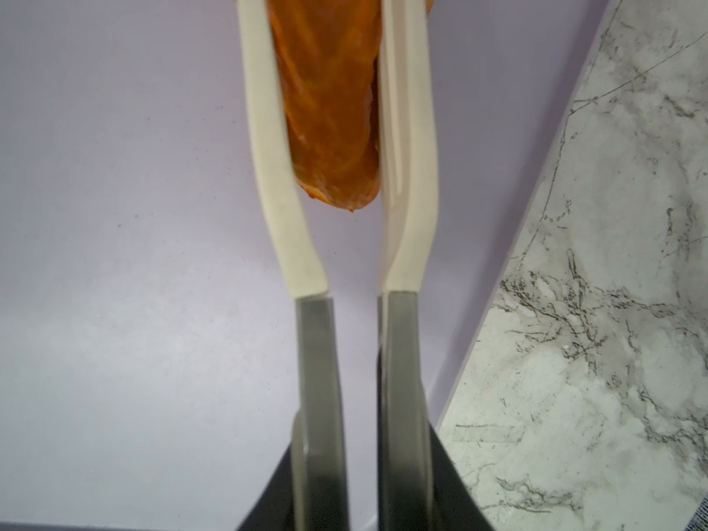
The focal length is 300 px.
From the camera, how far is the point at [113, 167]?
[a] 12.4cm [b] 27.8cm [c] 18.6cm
[a] 12.4cm
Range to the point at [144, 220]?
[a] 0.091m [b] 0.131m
[b] 0.131m
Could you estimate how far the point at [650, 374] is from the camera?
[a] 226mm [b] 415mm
[a] 226mm
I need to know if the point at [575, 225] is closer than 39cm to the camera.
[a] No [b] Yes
[b] Yes
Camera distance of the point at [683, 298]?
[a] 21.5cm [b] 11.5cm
[a] 21.5cm
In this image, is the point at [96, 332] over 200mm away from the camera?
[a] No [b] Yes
[a] No
